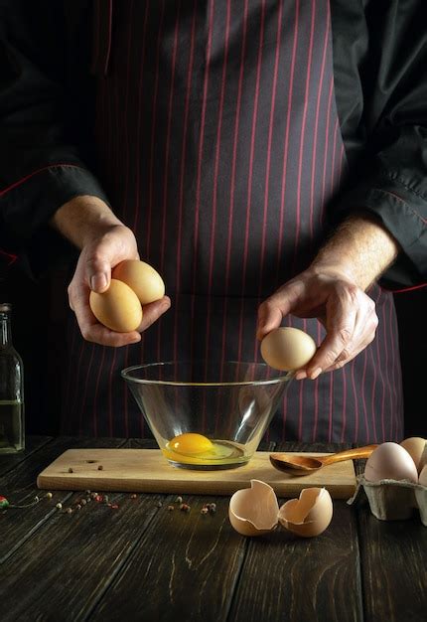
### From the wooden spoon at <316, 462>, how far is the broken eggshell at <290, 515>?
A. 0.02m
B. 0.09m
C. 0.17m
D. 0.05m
C.

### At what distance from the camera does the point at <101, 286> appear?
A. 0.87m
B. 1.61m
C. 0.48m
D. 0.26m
B.

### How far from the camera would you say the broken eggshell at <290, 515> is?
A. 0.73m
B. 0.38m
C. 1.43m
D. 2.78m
C.

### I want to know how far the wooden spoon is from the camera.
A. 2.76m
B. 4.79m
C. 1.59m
C.

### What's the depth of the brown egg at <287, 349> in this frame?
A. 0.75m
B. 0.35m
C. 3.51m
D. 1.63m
D.

